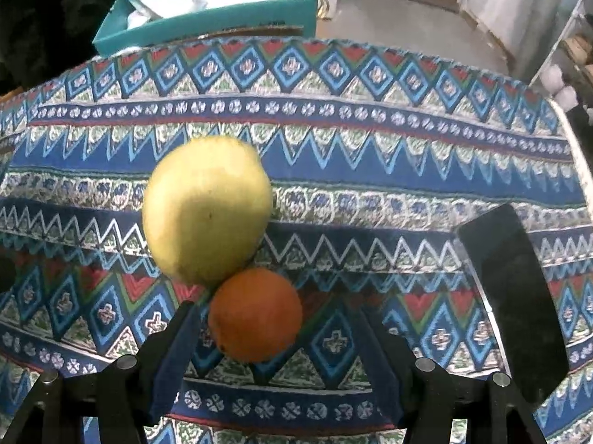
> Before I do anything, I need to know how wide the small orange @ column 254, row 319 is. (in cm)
4.5 cm
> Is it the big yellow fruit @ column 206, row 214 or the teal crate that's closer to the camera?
the big yellow fruit
